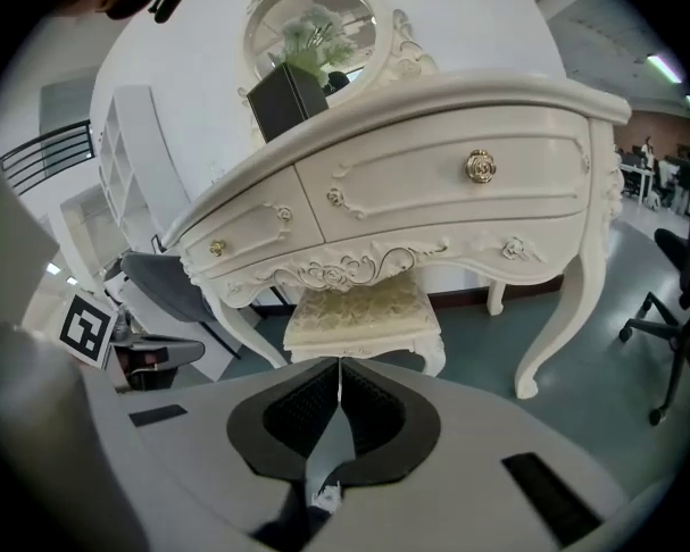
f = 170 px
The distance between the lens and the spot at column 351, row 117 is 13.4cm.
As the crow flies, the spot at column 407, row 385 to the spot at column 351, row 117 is 21.8cm.
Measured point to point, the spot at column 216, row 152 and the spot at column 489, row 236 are 96.9cm apart.
